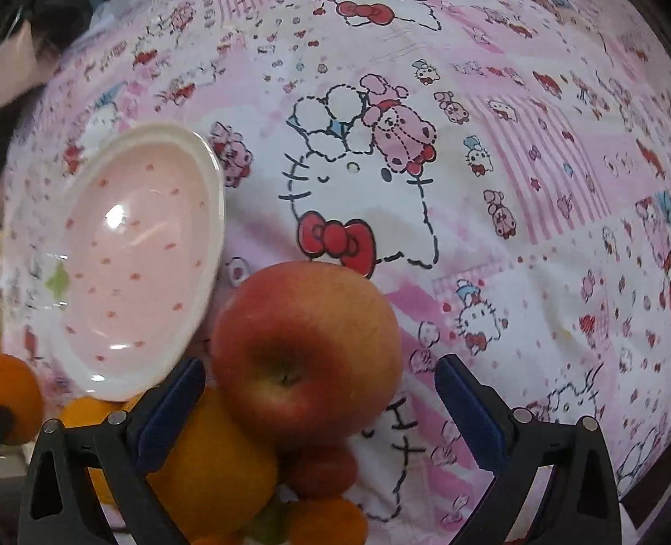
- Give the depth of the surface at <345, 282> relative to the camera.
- 9.6 centimetres from the camera.
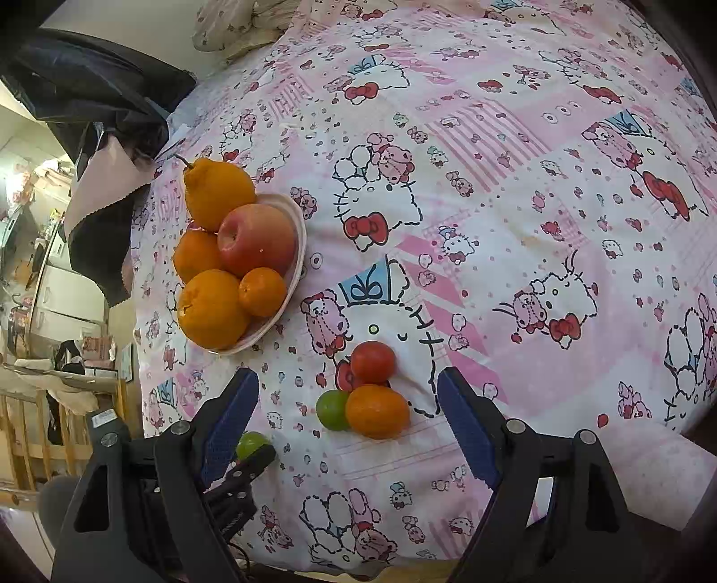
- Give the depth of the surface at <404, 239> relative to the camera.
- 23.0 centimetres from the camera.
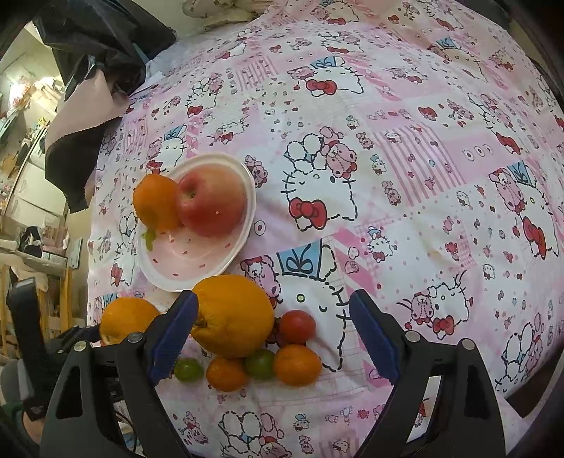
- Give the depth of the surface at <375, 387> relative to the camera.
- 15.2 centimetres from the camera.
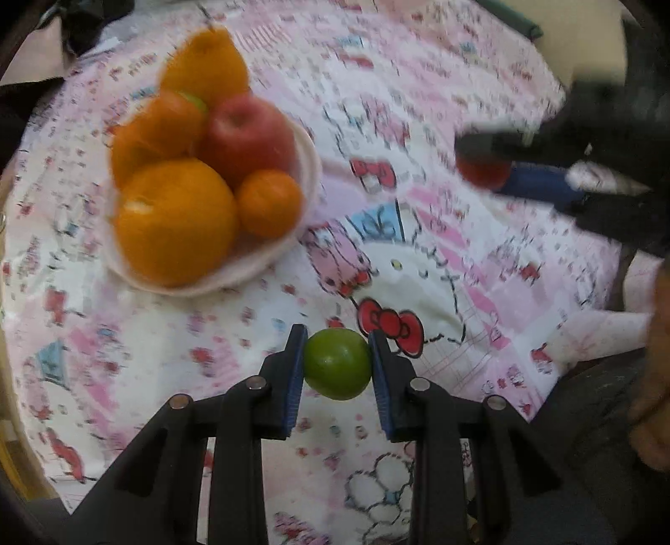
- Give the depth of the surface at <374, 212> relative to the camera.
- 23.5 centimetres from the camera.
